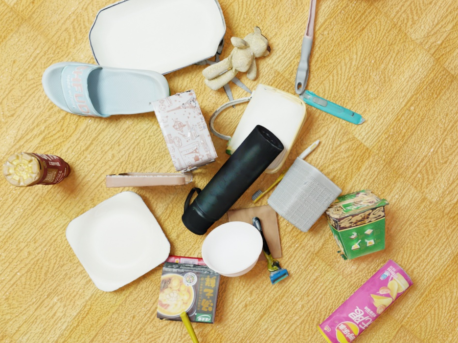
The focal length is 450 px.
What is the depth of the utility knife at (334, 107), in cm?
95.4
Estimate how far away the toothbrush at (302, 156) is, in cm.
94.0
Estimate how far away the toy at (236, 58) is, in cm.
90.0
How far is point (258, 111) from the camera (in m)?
0.885
